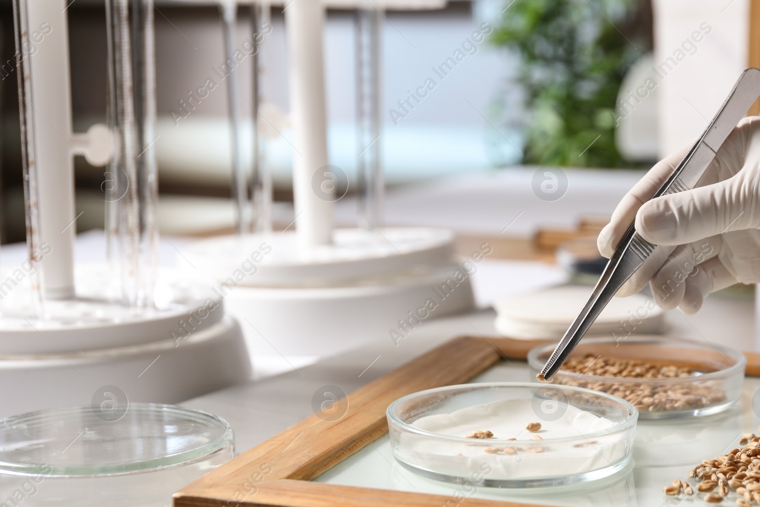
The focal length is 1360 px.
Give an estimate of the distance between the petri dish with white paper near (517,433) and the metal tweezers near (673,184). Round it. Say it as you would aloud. Twelve centimetres.
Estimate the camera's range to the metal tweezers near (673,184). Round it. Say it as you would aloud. Fifty-six centimetres.
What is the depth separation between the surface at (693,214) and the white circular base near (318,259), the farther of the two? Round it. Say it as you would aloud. Twenty-six centimetres.
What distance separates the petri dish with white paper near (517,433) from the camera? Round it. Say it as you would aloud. Fifty-three centimetres.
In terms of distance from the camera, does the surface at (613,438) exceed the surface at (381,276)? No.
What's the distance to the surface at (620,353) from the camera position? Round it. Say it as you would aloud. Sixty-six centimetres.
